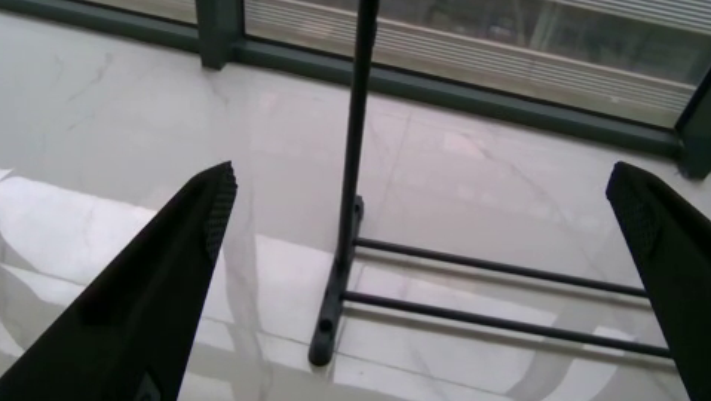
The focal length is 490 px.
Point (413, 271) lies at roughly 39.9 inches from the camera.
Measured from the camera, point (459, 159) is 51.7 inches away.
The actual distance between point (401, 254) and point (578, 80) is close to 34.4 inches.
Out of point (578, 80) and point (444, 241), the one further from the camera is point (578, 80).
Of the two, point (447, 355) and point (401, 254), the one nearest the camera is point (447, 355).
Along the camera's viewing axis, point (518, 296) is 38.6 inches out.
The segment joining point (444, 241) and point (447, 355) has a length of 11.1 inches.
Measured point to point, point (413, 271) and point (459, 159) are 16.8 inches apart.
